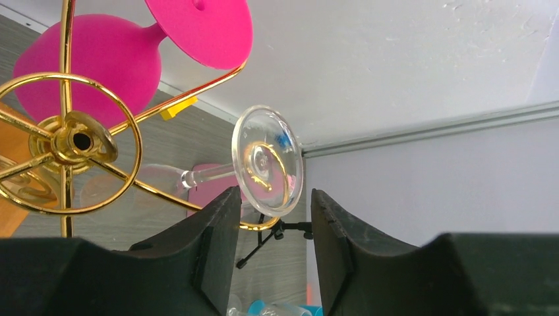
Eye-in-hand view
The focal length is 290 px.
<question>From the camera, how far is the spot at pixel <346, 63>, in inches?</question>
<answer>I'd estimate 19.4 inches.</answer>
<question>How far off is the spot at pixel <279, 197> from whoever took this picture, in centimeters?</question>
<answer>Somewhere near 18.1 centimeters.</answer>
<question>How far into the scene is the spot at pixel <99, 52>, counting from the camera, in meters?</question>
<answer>The spot at pixel <99, 52> sits about 0.170 meters away.</answer>
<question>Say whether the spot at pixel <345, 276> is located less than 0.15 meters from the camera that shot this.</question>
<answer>yes</answer>
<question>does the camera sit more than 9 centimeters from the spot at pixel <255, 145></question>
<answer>yes</answer>
